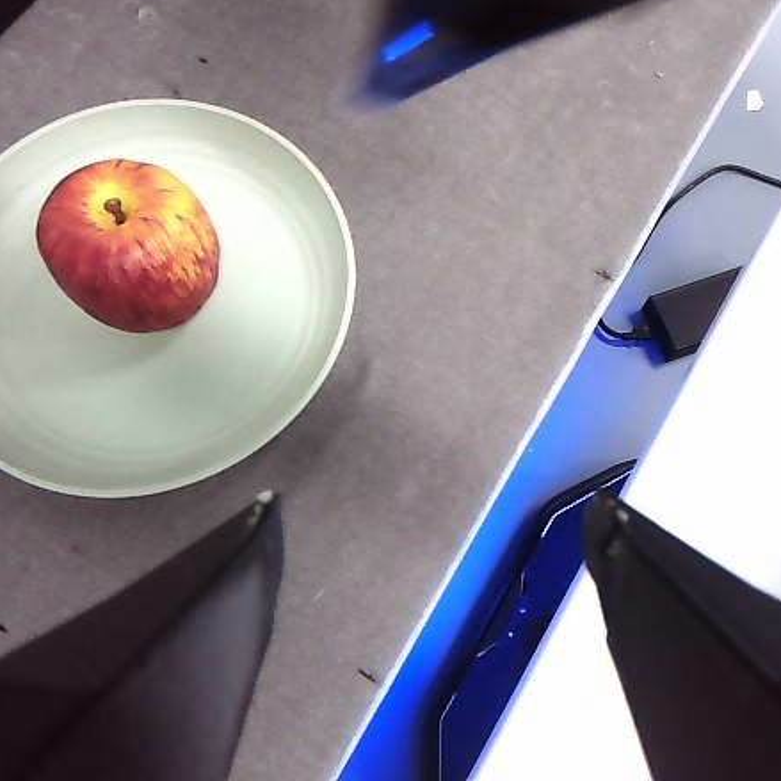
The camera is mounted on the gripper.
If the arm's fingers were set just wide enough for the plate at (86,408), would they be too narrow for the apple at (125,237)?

no

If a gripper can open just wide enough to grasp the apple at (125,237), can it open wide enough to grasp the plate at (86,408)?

no

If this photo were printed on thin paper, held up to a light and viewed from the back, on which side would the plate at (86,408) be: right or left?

right

